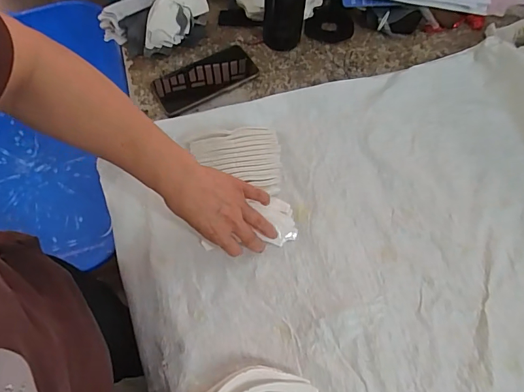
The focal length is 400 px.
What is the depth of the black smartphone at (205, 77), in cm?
64.0
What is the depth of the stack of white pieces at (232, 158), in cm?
54.4
